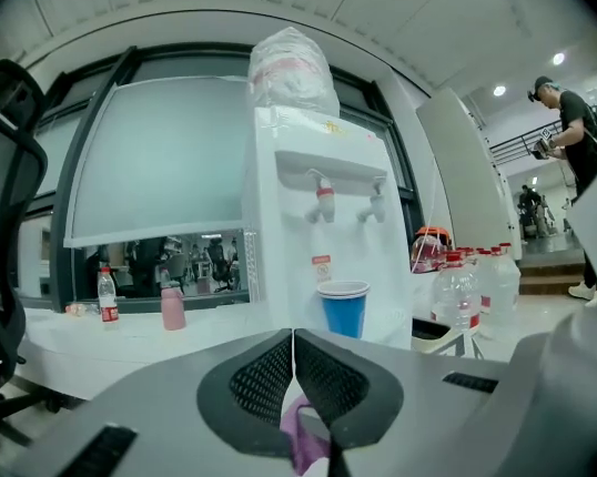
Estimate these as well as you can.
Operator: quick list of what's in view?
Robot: A white water dispenser, a blue cup, a pink bottle, some clear plastic bottles with red caps, a window with a blind, and a person in a black cap.
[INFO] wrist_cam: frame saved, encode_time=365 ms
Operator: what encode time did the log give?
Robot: The log gave an encode time of 365 ms.
Operator: How far is the spot at pixel (x=402, y=154) from me, looking through this camera? (Unit: inches) Round it. Just the number.
Robot: 55
Operator: Give the depth of the dispenser located at (x=305, y=205) relative to the camera. (Unit: inches) Round it. Just the number.
Robot: 11
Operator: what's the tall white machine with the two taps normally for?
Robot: Dispensing drinking water.
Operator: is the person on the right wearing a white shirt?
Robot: No, the shirt is black.
